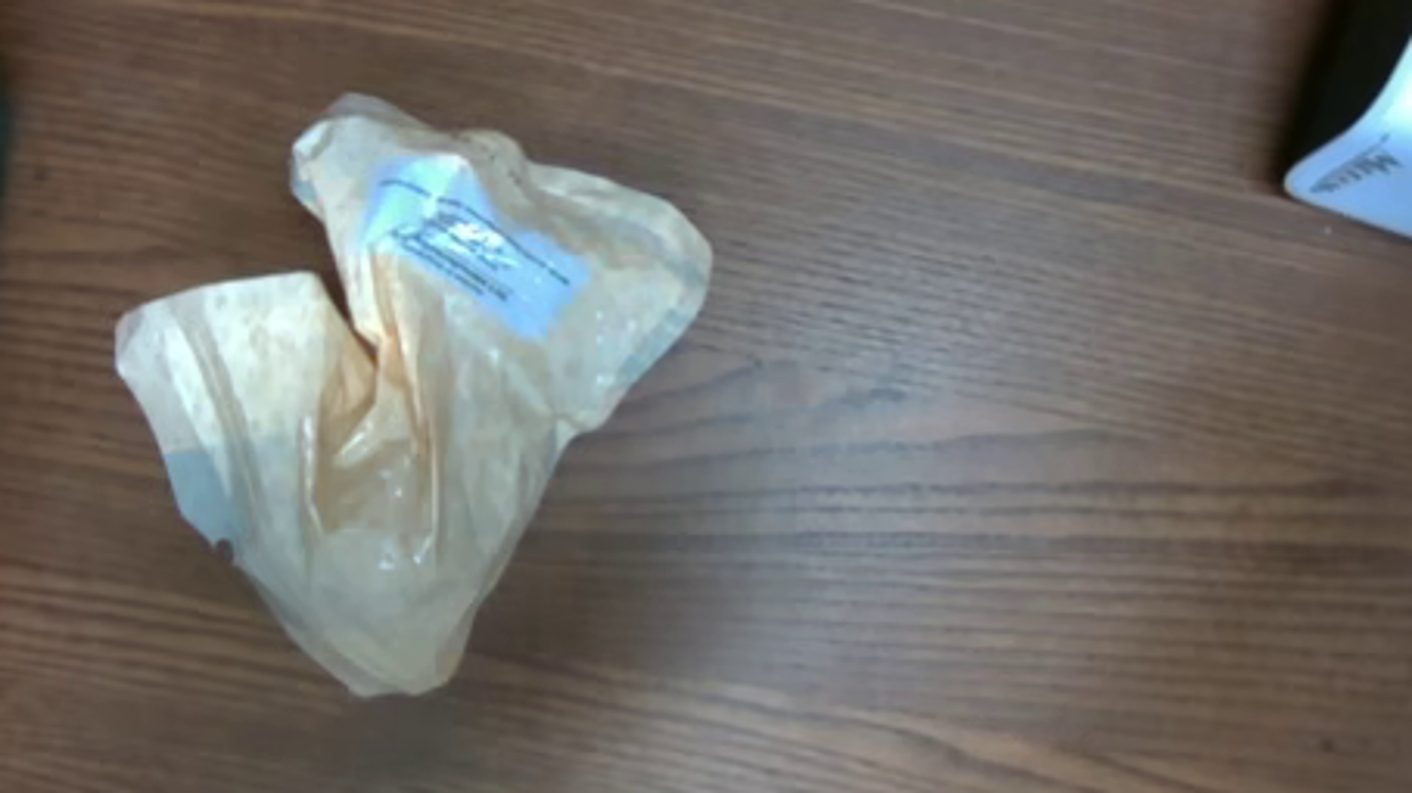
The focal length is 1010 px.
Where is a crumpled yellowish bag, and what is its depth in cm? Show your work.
Location: (433, 374)
Edge pixels: (237, 568), (520, 151)
Size in the image = √((520 − 237)² + (568 − 151)²) = 504 px
Real size ≈ 16.1 cm
Distance from the camera = focal length × real size ÷ size in the image = 1010 × 16.1 ÷ 504 = 32.3 cm
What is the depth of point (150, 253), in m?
0.356
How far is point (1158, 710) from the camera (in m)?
0.388
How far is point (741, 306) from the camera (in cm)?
36.9
